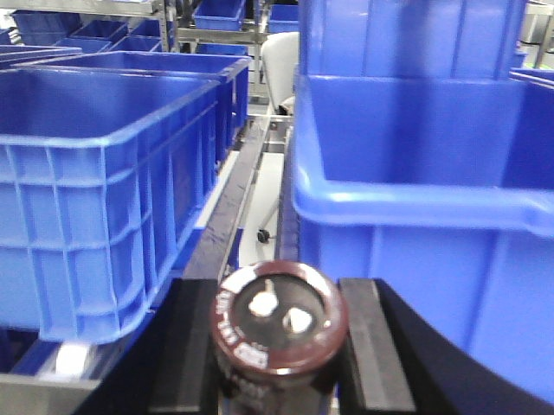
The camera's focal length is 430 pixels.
Q1. How much distance lies between the surface at <362, 273> and the cylindrical capacitor @ <279, 316>, point to point?
(1) 0.272 m
(2) 0.165 m
A1. 2

Q2. Distance from the surface at <133, 86> to the surface at <520, 290>?
(1) 0.344 m
(2) 0.571 m
A2. 2

Q3. Okay, the cylindrical capacitor @ <279, 316> versus the surface at <520, 290>: which one's closer to the camera?
(1) the surface at <520, 290>
(2) the cylindrical capacitor @ <279, 316>
A3. 2

Q4. Tell me the distance from the viewpoint to the surface at <541, 108>.
(1) 0.562 m
(2) 1.038 m
A4. 1

Q5. Work out how far the surface at <447, 288> is from the surface at <75, 193>.
(1) 0.081 m
(2) 0.047 m
(3) 0.244 m
(4) 0.141 m
A5. 3

Q6. The surface at <75, 193> vs the surface at <447, 288>: is the first one farther from the camera?
(1) No
(2) Yes
A6. 2

Q7. i need the depth for the surface at <63, 285>
(1) 0.316 m
(2) 0.206 m
(3) 0.135 m
A7. 1

Q8. Give me the depth of the surface at <133, 86>.
(1) 0.333 m
(2) 0.173 m
(3) 1.228 m
(4) 0.639 m
A8. 4

